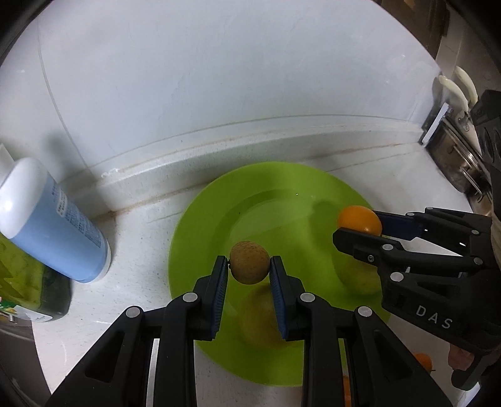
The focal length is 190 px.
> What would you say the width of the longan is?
24 mm.
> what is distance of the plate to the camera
167 mm.
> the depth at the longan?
108 mm.
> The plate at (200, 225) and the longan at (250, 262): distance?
75 mm.
